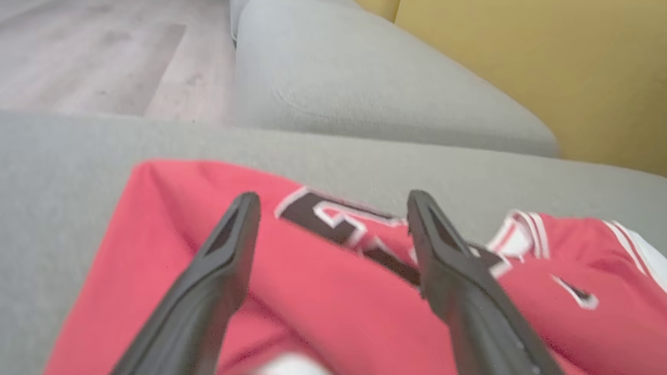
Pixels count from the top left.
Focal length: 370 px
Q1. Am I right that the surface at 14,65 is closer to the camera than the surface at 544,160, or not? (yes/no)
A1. no

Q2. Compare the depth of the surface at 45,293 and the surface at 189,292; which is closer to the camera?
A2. the surface at 189,292

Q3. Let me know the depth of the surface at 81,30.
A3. 160.5 centimetres

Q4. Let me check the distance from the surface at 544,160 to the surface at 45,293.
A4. 48.3 centimetres

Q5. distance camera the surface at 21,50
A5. 128.8 centimetres

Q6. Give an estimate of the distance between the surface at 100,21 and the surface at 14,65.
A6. 74.3 centimetres

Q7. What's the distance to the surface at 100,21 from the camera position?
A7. 178.2 centimetres

